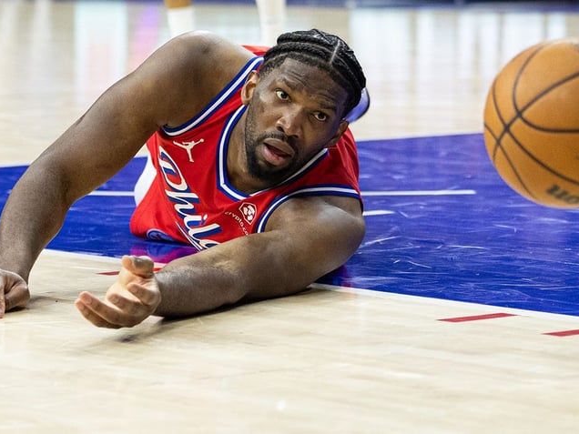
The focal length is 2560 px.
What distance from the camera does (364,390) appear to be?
5.70 meters

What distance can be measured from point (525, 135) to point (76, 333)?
1359 mm

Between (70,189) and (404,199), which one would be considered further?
(404,199)

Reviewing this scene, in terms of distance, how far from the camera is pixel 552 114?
697 centimetres

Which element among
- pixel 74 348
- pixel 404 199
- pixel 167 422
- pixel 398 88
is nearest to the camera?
pixel 167 422

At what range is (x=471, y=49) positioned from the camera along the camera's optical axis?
2917 cm

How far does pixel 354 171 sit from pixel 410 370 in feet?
10.0

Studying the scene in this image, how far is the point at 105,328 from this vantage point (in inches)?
267

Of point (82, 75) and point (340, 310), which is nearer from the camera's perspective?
point (340, 310)

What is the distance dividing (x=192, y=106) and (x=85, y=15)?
3268 cm

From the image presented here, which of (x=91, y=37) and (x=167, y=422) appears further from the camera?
(x=91, y=37)

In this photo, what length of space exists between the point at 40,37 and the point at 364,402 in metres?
25.6

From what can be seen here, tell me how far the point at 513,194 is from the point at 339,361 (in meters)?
5.47

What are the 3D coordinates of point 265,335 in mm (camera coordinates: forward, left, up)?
(6769, 64, -313)

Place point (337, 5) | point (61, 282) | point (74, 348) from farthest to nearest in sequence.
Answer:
point (337, 5), point (61, 282), point (74, 348)

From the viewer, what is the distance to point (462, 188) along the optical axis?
465 inches

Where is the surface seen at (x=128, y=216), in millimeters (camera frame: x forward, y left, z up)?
(10646, 667, 4)

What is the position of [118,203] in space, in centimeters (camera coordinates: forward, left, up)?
(1123, 75, 6)

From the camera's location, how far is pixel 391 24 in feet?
128

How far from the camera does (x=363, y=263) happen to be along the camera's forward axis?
8.90 metres

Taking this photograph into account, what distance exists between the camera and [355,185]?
8676 millimetres

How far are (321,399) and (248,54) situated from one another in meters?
3.25

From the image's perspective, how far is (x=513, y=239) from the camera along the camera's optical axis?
9.56 meters
